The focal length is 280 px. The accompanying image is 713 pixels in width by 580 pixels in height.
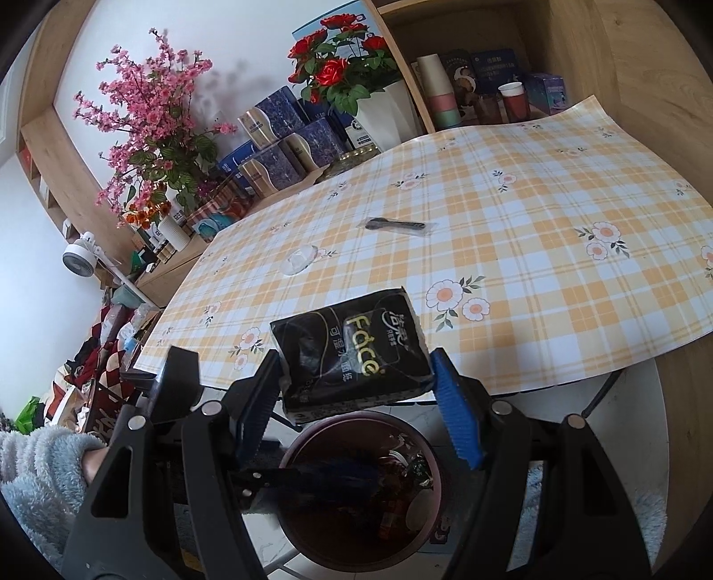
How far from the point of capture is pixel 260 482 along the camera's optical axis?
18.5cm

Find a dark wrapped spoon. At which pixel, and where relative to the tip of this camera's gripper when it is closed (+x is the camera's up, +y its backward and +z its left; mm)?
[398, 226], offset (122, -257, -59)

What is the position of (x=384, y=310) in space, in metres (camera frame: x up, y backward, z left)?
(-0.011, -0.121, -0.012)

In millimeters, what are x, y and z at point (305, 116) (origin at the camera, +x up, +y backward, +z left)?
(572, -789, 176)

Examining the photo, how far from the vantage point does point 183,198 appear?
110.2cm

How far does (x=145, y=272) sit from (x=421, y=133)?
1.857 metres

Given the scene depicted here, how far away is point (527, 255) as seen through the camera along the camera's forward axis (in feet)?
0.814

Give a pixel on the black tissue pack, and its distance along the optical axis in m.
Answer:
(351, 352), 0.113 m

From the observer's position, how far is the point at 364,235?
16.16 inches

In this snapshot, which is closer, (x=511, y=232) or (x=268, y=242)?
(x=511, y=232)

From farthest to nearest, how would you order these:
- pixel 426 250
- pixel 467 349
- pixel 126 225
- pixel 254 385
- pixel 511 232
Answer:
1. pixel 126 225
2. pixel 426 250
3. pixel 511 232
4. pixel 467 349
5. pixel 254 385

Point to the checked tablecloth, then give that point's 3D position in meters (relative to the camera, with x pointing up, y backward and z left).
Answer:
[556, 249], at (0.038, -0.233, -0.211)

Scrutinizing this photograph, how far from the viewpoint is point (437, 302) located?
267 millimetres

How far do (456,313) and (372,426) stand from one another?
9.92 inches

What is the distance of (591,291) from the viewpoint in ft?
0.606

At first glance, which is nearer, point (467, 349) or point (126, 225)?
point (467, 349)

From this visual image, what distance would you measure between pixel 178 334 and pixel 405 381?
564 mm

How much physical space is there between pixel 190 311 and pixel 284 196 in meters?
0.513

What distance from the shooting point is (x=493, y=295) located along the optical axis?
239mm

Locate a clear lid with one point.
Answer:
[298, 260]

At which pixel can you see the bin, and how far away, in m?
(427, 446), 0.303 m

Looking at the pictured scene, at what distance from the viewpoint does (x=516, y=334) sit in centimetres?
20.2
